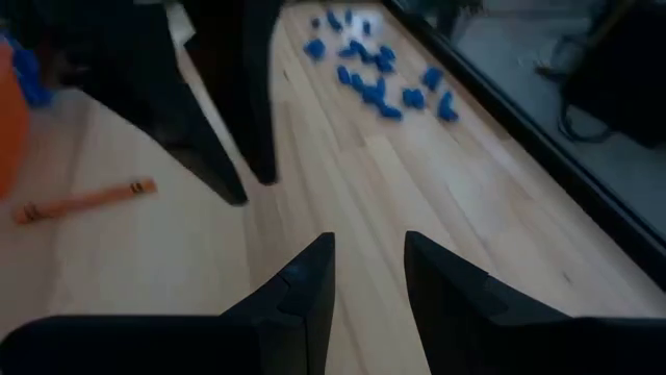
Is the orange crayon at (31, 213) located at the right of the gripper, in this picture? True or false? False.
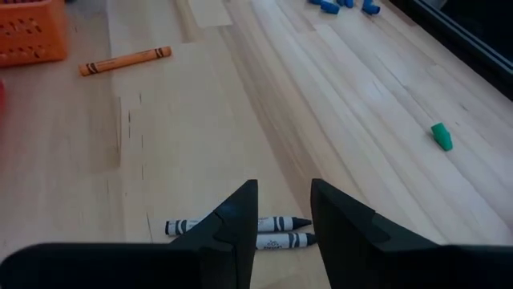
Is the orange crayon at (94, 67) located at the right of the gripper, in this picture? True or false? False.
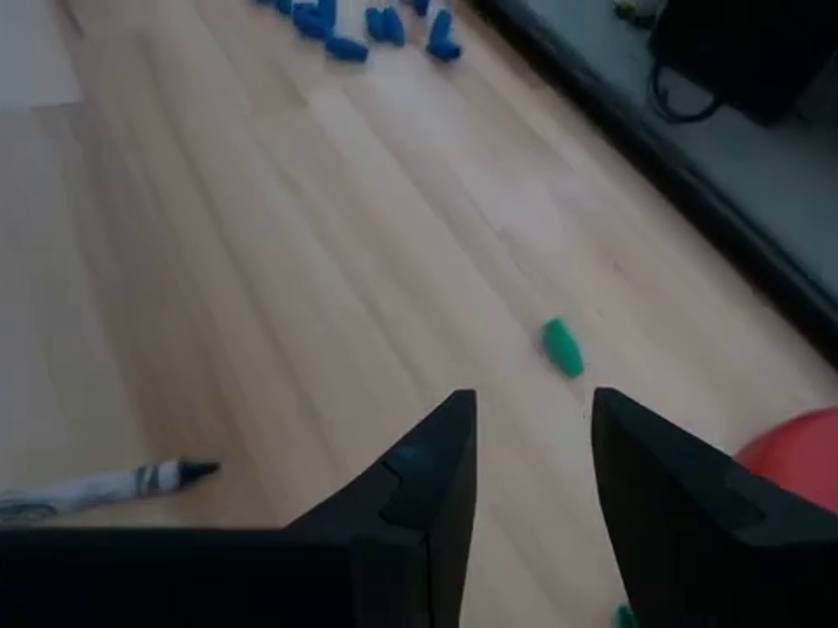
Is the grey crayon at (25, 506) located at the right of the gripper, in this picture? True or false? False.
